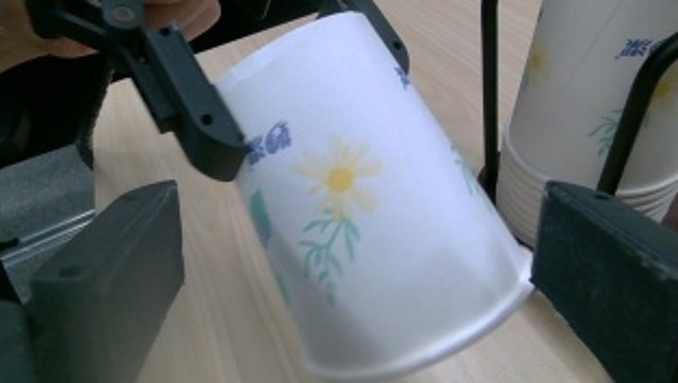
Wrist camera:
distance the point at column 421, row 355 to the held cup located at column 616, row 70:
11.7 centimetres
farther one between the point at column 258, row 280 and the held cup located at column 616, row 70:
the point at column 258, row 280
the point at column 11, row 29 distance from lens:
21.3 centimetres
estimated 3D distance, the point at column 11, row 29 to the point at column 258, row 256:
16.6 centimetres
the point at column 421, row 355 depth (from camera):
10.9 centimetres
